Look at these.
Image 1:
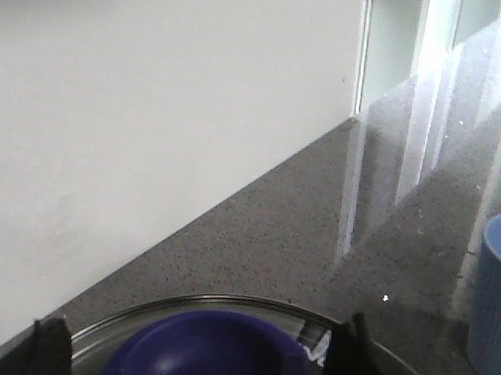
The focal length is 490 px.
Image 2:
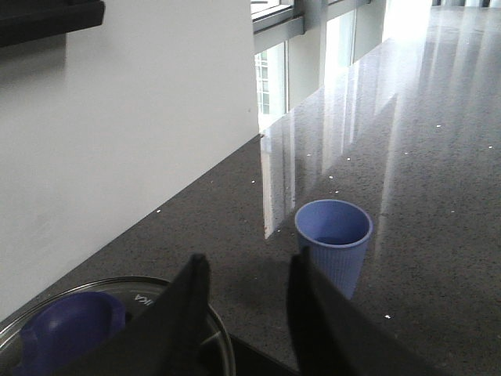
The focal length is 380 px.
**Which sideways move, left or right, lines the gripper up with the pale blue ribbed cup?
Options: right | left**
right

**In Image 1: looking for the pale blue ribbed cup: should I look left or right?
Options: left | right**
right

